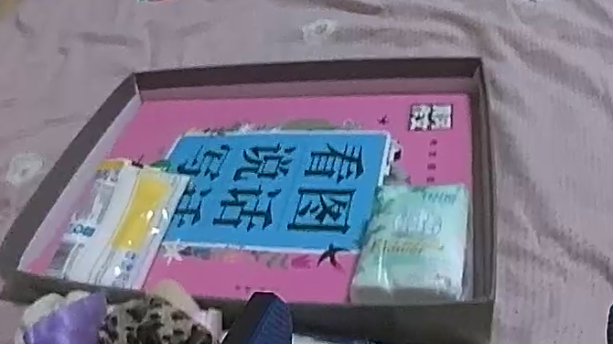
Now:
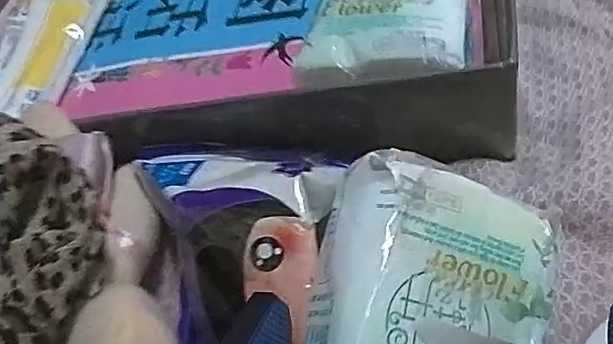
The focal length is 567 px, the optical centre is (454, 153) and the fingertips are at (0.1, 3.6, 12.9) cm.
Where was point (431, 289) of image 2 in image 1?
out of view
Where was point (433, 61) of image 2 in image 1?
[442, 292]
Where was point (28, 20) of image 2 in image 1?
[117, 187]
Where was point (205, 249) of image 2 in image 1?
out of view
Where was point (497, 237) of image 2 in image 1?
out of view
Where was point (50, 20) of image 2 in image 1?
[138, 192]
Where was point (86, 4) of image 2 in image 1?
[169, 185]
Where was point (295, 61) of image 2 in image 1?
[351, 278]
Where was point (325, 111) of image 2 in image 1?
[369, 313]
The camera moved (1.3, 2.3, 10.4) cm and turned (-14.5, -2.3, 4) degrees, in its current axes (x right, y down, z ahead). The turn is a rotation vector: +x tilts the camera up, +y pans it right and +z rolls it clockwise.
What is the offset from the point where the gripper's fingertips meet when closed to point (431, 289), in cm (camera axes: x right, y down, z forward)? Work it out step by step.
Match in image 1: out of view, so can't triangulate
Estimated depth ≈ 12.1 cm
Right of the camera = (x − centre x) × depth / focal length = (431 − 454) × 12.1 / 567 = -0.5 cm
Down from the camera = (y − centre y) × depth / focal length = (289 − 153) × 12.1 / 567 = 2.9 cm
From the fingertips = (right, down, depth) − fingertips = (-0.5, 2.9, 12.1) − (0.1, 3.6, 12.9) = (-0.6, -0.7, -0.8) cm
Would the fingertips close on that exact spot? yes
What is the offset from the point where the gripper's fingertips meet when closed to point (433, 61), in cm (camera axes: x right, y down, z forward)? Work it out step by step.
Match in image 1: (442, 292)
Lens distortion: small
Without the rotation = (442, 292) rotated by (14.5, 2.3, -4) degrees = (469, 146)
Parallax in y = 146 − 61 = 85 px
Pixels from centre = 146 − 153 = -7 px
Depth = (focal length × move down − pixels from centre × move ahead) / parallax = (567 × 2.3 − (-7) × 10.4) / 85 = (1304.1 − (-72.8)) / 85 = 1376.9 / 85 = 16.2 cm
Right of the camera = (x − centre x) × depth / focal length = (433 − 454) × 16.2 / 567 = -0.6 cm
Down from the camera = (y − centre y) × depth / focal length = (61 − 153) × 16.2 / 567 = -2.6 cm
From the fingertips = (right, down, depth) − fingertips = (-0.6, -2.6, 16.2) − (0.1, 3.6, 12.9) = (-0.7, -6.2, 3.3) cm
Would the fingertips close on that exact spot? no
